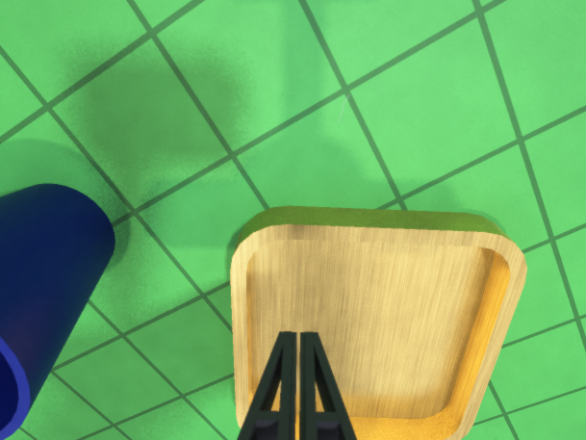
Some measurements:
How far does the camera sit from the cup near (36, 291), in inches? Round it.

4 in

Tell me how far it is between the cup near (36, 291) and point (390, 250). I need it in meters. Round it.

0.13 m

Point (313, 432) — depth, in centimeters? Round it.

9 cm

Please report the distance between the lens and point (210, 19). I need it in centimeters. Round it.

13 cm

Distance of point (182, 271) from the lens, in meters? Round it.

0.18 m

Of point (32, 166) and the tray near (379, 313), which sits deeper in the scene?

the tray near (379, 313)

